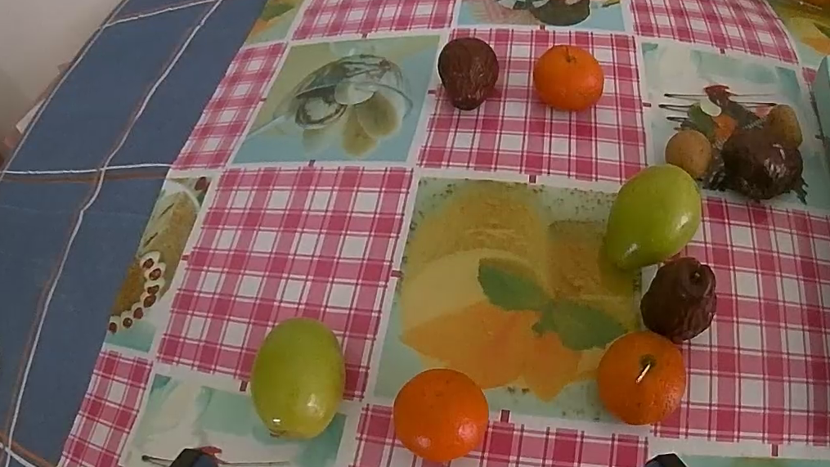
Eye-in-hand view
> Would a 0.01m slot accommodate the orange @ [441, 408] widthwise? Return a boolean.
false
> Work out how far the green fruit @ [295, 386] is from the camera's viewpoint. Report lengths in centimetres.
Depth: 18.8cm.
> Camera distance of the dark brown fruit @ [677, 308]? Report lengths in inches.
Close to 6.6in.
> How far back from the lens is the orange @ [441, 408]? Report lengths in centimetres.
Around 18.0cm.
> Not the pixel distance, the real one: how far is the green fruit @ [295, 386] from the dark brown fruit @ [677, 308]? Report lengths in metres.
Roughly 0.146m.
